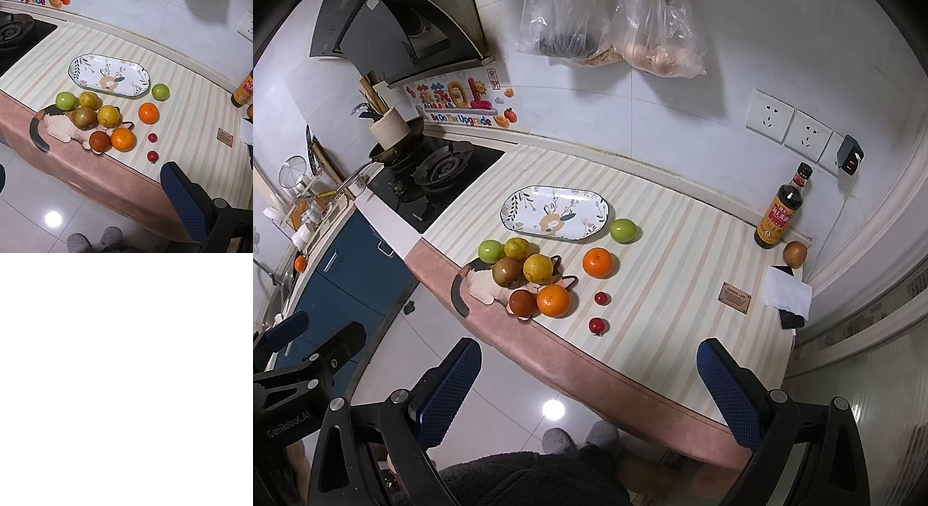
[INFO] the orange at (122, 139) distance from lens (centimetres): 49.5
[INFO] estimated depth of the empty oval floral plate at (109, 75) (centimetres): 63.9
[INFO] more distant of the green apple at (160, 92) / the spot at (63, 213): spot at (63, 213)
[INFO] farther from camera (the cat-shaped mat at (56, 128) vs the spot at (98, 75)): spot at (98, 75)
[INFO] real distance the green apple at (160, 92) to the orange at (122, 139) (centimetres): 21.3
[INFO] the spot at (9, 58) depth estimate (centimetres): 60.4
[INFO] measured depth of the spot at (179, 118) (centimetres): 61.7
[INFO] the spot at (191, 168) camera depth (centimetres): 54.5
